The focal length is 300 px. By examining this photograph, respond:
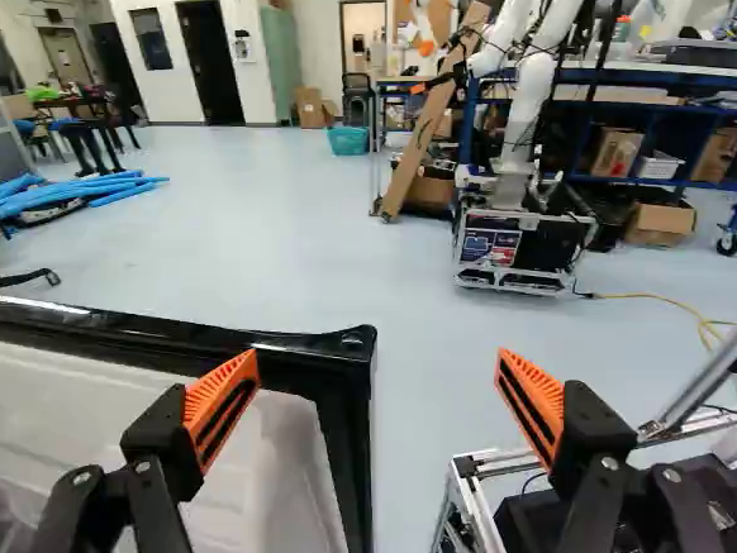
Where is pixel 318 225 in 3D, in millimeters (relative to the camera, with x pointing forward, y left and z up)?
(2293, 371, 375)

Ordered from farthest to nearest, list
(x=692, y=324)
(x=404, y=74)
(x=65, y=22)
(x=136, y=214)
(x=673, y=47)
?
(x=65, y=22), (x=404, y=74), (x=136, y=214), (x=673, y=47), (x=692, y=324)

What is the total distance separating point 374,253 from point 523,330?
3.180ft

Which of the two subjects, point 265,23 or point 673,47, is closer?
point 673,47

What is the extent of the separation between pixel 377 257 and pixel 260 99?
542.7cm

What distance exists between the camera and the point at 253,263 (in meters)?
1.83

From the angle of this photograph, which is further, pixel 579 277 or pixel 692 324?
pixel 579 277

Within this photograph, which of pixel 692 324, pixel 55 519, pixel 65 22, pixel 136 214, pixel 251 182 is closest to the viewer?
pixel 55 519

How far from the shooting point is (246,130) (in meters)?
5.95

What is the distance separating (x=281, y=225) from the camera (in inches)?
90.42

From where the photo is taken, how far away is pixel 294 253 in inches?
76.06

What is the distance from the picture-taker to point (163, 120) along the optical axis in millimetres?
6308

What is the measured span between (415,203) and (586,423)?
235.5 cm

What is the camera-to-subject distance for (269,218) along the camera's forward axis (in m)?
2.42

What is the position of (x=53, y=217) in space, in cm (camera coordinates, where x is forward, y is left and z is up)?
(248.0, 257.1, 48.6)

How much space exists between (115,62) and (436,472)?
28.841 ft

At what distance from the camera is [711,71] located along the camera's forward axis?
1.51 m

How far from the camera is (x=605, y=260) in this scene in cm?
183.4

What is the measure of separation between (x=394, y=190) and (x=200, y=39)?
18.827 ft

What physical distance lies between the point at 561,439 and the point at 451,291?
151.2cm

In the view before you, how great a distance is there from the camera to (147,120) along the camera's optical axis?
6.45m

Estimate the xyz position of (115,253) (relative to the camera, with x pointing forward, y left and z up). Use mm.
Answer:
(1972, 1631, 145)

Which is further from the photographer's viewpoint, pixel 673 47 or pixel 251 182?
pixel 251 182
